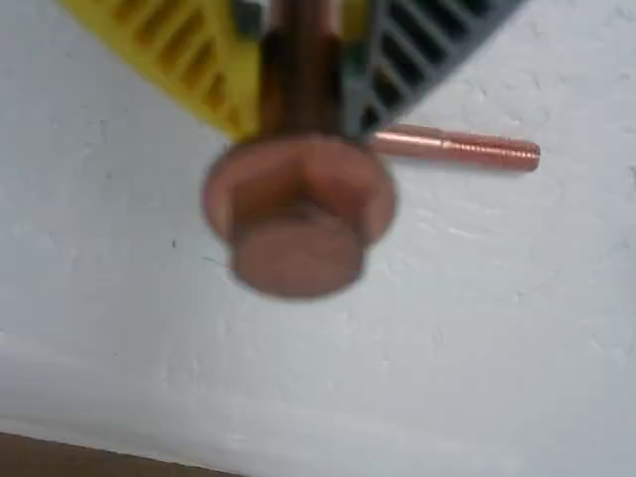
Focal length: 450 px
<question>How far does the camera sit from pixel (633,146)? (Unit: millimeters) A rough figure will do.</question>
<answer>Looks like 185 mm.</answer>
